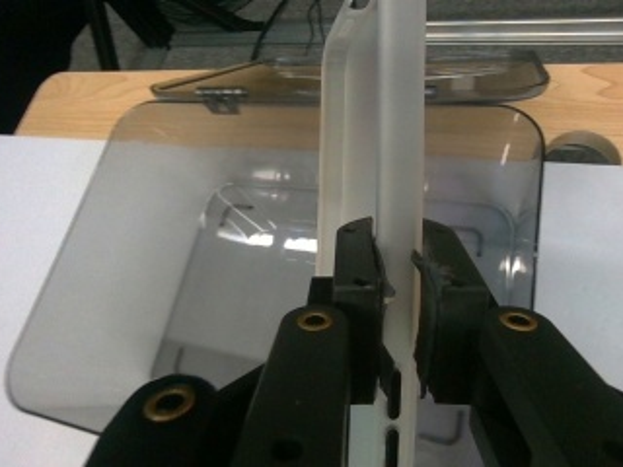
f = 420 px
### Let me know the depth of pixel (440, 362). Use centimetres. Answer in a sentence.
The distance from the camera to pixel (440, 362) is 7.6 centimeters.

### Let me know the depth of pixel (257, 179). Use centimetres. Answer in a sentence.
The distance from the camera to pixel (257, 179) is 33.0 centimeters.

### Let me know the depth of pixel (199, 218). Use centimetres. Answer in a sentence.
The distance from the camera to pixel (199, 218) is 33.4 centimeters.

### Let me know the depth of pixel (178, 59). Use centimetres. Answer in a sentence.
The distance from the camera to pixel (178, 59) is 141.1 centimeters.

### Let me know the depth of pixel (351, 300). Use centimetres. Answer in a sentence.
The distance from the camera to pixel (351, 300) is 7.8 centimeters.

### Let me know the depth of pixel (454, 125). Use centimetres. Answer in a sentence.
The distance from the camera to pixel (454, 125) is 19.9 centimeters.

### How far is pixel (252, 22) from me, looking through this camera in centimetres? Answer in a sentence.
From the lens, pixel (252, 22) is about 135.0 centimeters away.

